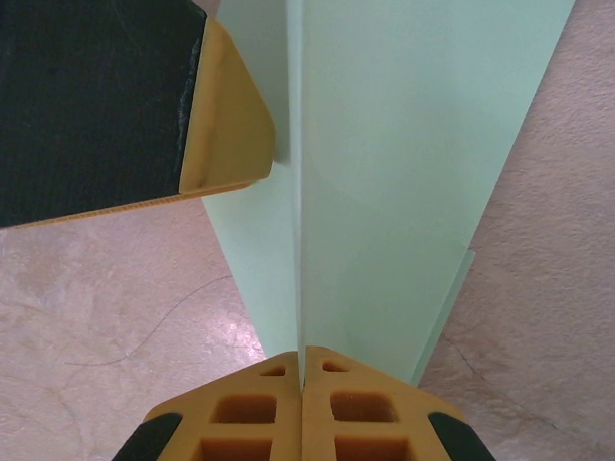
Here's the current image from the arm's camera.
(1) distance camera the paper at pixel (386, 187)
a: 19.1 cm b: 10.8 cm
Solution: b
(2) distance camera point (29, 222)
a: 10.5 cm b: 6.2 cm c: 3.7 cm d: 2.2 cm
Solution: b
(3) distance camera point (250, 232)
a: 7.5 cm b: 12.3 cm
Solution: b
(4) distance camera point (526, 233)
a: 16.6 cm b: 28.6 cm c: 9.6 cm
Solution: c
